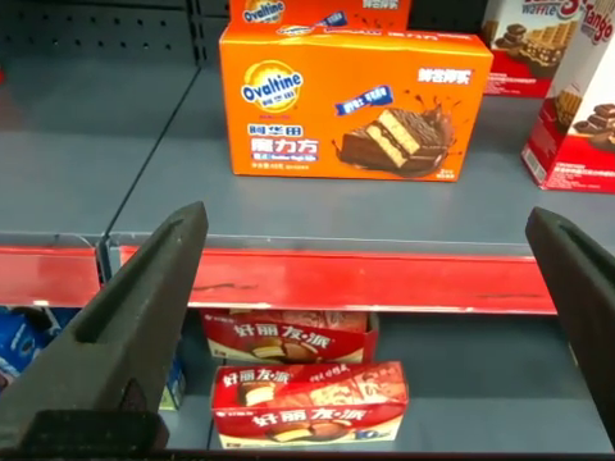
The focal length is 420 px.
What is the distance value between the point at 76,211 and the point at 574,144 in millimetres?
366

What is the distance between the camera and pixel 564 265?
0.102 meters

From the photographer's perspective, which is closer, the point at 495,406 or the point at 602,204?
the point at 602,204

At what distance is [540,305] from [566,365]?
1.699ft

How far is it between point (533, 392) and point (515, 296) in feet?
1.604

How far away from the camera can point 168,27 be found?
48.2cm

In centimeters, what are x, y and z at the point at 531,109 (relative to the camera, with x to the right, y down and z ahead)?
(25.2, -13.7, 45.8)

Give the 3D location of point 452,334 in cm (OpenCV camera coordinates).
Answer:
(26.1, 18.8, 74.0)

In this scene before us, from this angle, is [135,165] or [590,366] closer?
[590,366]

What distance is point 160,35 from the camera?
488mm

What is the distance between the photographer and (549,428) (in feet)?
2.088

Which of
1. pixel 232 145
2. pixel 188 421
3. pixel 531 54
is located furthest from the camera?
pixel 188 421

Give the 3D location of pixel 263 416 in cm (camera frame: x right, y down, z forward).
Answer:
(-5.6, 24.2, 55.5)

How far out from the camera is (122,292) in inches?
3.63

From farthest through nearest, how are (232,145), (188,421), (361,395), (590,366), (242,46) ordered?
(188,421) > (361,395) > (232,145) > (242,46) > (590,366)

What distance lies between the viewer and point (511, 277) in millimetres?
290

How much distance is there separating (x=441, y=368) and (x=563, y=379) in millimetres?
209

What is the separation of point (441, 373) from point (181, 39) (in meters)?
0.621

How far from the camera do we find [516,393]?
67.1cm

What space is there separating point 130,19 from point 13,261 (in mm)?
313

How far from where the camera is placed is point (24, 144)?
1.217 ft

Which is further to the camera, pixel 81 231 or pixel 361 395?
pixel 361 395

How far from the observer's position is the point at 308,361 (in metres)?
0.661
